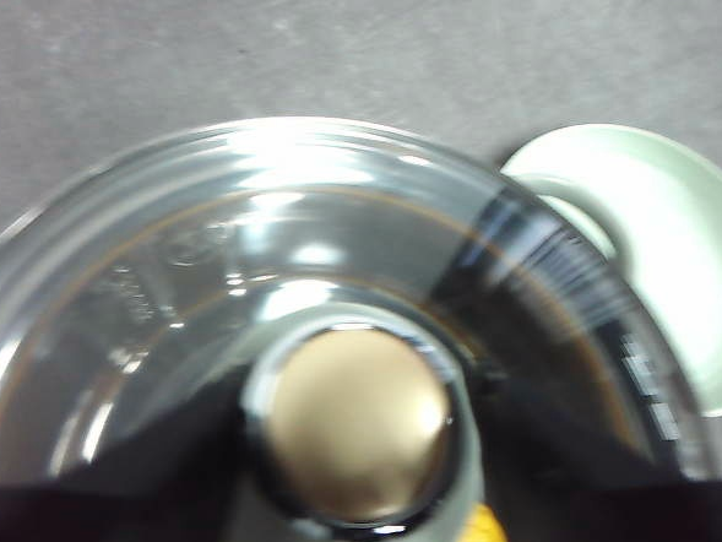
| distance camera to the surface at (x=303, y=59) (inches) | 16.1 |
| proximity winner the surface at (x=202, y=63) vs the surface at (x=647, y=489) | surface at (x=647, y=489) |
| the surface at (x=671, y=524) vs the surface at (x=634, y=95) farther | surface at (x=634, y=95) |
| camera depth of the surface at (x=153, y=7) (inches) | 16.1 |
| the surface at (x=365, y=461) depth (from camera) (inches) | 4.4 |
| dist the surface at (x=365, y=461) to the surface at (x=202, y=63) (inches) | 14.0 |
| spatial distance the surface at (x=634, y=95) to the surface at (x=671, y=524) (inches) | 18.1 |
